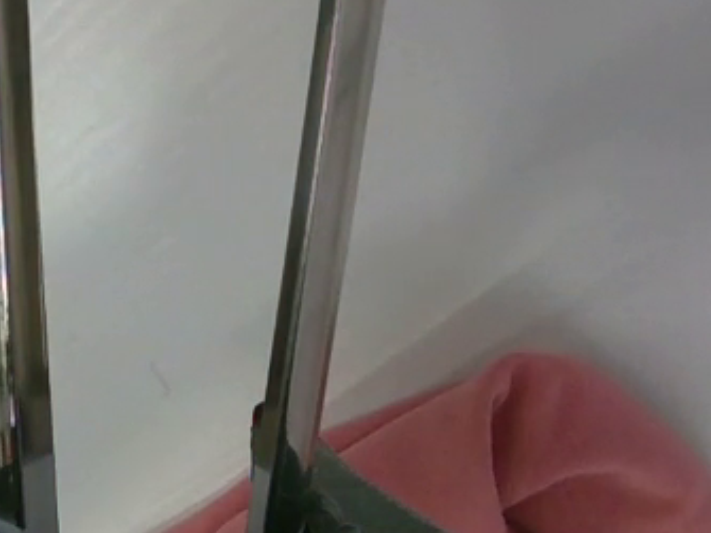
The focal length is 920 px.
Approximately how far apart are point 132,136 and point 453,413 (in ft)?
0.317

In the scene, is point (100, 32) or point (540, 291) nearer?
point (100, 32)

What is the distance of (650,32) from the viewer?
0.217m

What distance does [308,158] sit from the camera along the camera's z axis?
0.219 meters

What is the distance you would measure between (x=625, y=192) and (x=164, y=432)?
0.127m

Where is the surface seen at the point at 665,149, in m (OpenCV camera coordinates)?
(0.067, -0.026, 0.227)

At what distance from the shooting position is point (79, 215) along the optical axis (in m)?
0.218

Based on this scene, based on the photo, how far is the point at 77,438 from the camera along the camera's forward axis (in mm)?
239

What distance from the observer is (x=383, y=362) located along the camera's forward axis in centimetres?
23.9

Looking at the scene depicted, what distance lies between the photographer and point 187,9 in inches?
8.04

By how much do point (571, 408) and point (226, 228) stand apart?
89 millimetres

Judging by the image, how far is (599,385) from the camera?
0.742 feet

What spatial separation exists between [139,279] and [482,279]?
0.084 metres

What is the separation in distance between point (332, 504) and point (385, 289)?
0.446 ft

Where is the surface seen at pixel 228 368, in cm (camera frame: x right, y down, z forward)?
(-3.3, 2.6, 23.6)

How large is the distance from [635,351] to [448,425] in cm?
6.1

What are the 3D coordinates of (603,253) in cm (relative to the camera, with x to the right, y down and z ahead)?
(5.7, -0.3, 23.4)

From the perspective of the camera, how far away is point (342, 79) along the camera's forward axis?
0.213 meters

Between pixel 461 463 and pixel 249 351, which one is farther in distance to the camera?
pixel 249 351

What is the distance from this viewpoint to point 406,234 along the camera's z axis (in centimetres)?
22.8

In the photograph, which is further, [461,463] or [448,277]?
[448,277]
